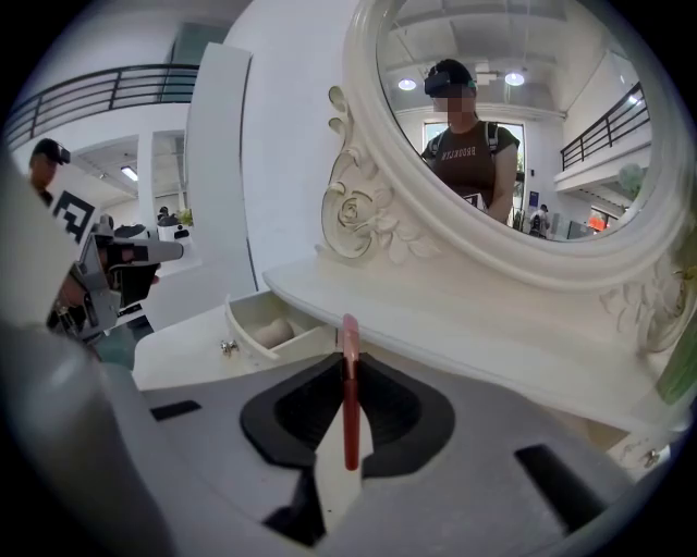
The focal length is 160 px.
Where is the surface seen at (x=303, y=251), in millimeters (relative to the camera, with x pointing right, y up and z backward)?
(-140, 60, -466)

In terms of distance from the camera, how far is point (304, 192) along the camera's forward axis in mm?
393

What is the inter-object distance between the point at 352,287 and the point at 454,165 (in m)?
0.213

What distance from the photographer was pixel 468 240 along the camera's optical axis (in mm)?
155

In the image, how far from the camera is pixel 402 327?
145 mm

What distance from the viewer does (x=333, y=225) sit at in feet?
0.936

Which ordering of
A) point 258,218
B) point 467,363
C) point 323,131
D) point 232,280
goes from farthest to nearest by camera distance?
1. point 232,280
2. point 258,218
3. point 323,131
4. point 467,363

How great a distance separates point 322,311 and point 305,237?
31.9 cm

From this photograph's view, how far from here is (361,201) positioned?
0.227 meters

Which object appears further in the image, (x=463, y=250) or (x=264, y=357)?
(x=463, y=250)

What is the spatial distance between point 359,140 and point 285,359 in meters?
0.299

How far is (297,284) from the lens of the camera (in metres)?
0.227

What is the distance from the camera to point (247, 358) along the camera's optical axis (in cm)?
14.9

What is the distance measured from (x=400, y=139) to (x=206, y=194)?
0.809 meters

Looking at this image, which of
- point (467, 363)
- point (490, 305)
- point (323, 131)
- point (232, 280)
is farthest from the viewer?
point (232, 280)

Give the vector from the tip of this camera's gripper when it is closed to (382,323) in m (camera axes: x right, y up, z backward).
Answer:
(0.037, 0.003, -0.045)

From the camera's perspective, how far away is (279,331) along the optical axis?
0.201 meters

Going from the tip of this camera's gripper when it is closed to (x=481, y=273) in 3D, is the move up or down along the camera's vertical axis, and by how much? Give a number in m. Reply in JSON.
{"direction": "up", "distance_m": 0.051}

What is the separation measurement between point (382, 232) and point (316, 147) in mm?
284

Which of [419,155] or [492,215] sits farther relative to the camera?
[419,155]

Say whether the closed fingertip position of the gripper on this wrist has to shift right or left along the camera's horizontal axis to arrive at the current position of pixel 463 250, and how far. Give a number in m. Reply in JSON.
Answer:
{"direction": "right", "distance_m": 0.135}

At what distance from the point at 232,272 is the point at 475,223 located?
933 millimetres

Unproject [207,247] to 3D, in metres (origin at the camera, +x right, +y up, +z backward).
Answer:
(-0.656, 0.112, -0.602)

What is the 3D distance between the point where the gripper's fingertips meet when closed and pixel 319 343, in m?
0.096

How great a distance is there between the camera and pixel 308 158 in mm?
350

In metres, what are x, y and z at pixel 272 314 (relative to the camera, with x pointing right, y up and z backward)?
(-0.140, -0.077, -0.270)

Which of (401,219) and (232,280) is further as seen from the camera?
(232,280)
